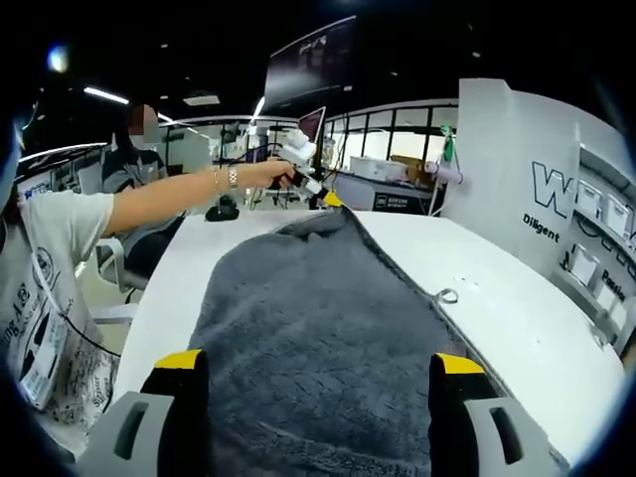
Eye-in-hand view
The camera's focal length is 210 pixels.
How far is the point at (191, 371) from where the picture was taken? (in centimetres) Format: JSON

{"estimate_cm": 7.2}

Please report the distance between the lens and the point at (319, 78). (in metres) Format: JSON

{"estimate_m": 0.570}

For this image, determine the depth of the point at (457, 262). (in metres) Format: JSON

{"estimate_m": 0.461}

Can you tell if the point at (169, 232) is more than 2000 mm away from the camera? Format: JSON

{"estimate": false}

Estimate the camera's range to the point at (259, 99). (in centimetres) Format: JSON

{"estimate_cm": 442.6}

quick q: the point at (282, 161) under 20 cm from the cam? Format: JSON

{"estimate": false}

